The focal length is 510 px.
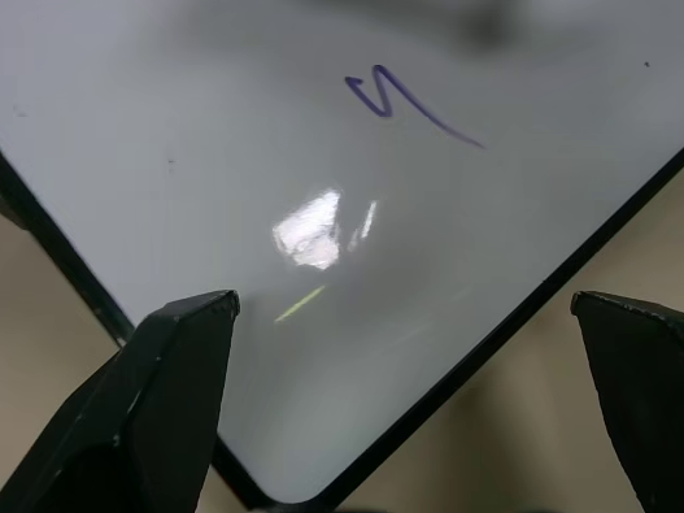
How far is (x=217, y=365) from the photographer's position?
0.298 ft

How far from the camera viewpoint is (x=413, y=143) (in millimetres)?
132

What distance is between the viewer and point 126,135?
11.9 cm

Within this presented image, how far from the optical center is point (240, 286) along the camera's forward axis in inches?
4.46

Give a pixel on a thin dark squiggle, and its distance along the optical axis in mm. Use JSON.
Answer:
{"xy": [405, 92], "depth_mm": 136}

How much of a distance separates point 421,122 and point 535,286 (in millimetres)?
52

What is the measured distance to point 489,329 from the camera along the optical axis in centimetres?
11.9

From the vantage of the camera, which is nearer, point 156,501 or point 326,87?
point 156,501

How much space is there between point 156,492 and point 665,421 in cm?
7.2

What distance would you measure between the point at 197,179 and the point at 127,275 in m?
0.027

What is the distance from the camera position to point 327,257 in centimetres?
11.9

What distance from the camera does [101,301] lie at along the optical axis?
0.108 meters

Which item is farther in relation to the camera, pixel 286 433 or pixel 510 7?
pixel 510 7

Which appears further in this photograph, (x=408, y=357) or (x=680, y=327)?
(x=408, y=357)

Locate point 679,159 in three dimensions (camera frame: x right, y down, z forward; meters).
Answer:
(0.097, -0.028, 0.141)

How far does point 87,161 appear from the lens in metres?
0.115

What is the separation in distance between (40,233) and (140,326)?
50 mm

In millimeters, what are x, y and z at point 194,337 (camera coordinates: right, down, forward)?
(-23, 13, 80)
